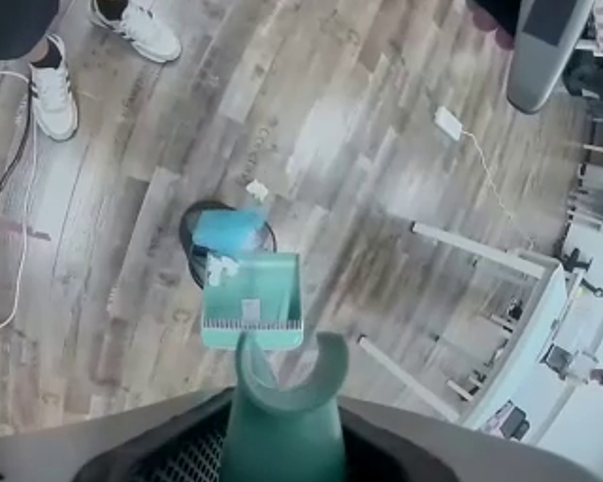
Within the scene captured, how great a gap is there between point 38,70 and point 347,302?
4.709 feet

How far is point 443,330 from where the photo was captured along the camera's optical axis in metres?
2.23

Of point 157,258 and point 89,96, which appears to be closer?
point 89,96

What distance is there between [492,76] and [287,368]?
7.026 ft

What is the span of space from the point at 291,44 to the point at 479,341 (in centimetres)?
359.7

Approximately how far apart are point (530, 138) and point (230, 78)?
2.67 meters

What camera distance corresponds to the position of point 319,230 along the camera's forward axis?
115.1cm

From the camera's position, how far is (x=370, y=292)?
146.8 cm

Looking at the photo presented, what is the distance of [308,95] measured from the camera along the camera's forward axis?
0.93 metres

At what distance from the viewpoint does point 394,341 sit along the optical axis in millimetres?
1809

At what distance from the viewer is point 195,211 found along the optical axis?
2.686ft

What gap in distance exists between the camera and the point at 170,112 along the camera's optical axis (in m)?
0.72

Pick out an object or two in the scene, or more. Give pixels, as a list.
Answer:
- pan (251,298)
- trash can (228,236)

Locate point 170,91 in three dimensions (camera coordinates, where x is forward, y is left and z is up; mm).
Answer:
(702, 361, 428)

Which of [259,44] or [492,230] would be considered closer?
[259,44]

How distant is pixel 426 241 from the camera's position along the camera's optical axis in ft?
5.30

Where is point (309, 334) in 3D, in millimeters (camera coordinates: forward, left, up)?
(1318, -44, -445)

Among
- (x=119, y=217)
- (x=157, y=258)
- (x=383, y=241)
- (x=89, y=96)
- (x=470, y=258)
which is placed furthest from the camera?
(x=470, y=258)
